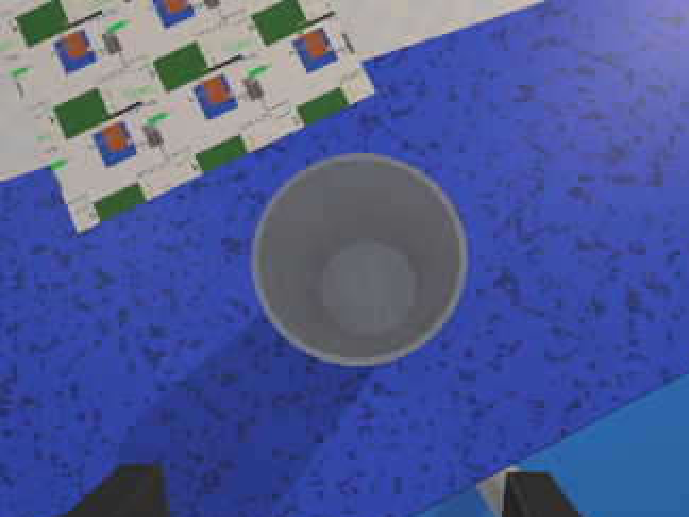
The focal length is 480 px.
<question>Camera-wise, point x=35, y=130 or point x=190, y=492, which is closer?
A. point x=190, y=492
B. point x=35, y=130</question>
<answer>A. point x=190, y=492</answer>
<question>How far is the cup @ x=360, y=260 from point x=354, y=60?
A. 0.13 meters
B. 0.03 meters
C. 0.07 meters
D. 0.26 meters</question>
<answer>A. 0.13 meters</answer>
<question>Now find how far point x=347, y=298 is from point x=190, y=492.
A. 0.15 meters
B. 0.71 meters
C. 0.25 meters
D. 0.42 meters</question>
<answer>A. 0.15 meters</answer>
